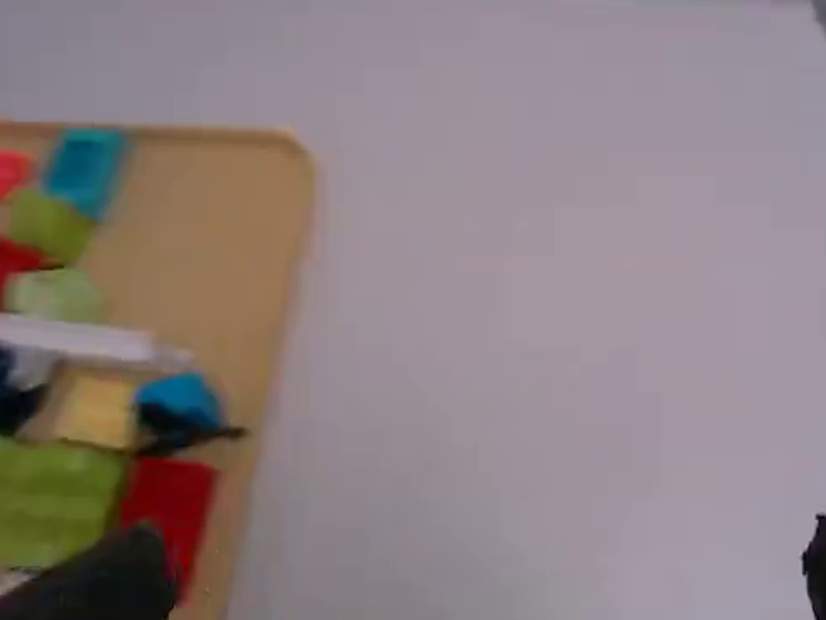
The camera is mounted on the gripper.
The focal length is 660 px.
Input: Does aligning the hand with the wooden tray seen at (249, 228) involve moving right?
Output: No
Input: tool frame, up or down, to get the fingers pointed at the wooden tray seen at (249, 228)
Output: down
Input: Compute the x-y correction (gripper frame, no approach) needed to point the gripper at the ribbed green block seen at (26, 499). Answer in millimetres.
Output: left 221, down 143
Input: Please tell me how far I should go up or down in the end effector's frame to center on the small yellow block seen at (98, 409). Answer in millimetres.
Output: down 116
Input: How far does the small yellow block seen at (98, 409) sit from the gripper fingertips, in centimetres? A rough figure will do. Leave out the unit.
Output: 31
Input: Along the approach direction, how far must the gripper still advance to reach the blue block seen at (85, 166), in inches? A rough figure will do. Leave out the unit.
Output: 13
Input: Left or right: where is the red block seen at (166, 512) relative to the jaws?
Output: left
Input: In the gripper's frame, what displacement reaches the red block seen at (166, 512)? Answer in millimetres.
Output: left 152, down 146, forward 167
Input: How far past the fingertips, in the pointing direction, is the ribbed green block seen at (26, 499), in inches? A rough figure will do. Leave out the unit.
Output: 7
